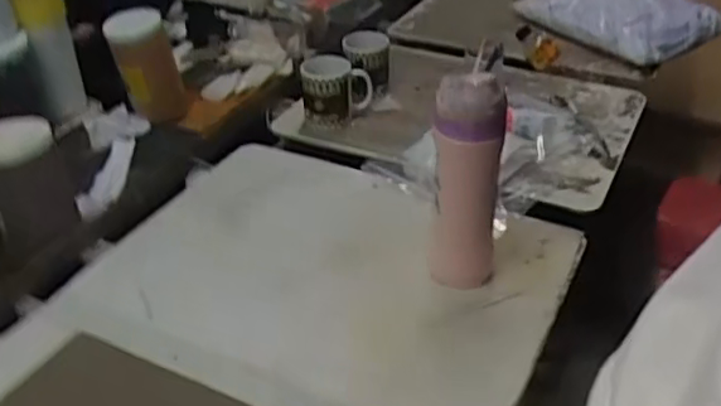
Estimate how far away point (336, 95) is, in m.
1.167
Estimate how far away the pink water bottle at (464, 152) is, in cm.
81.4
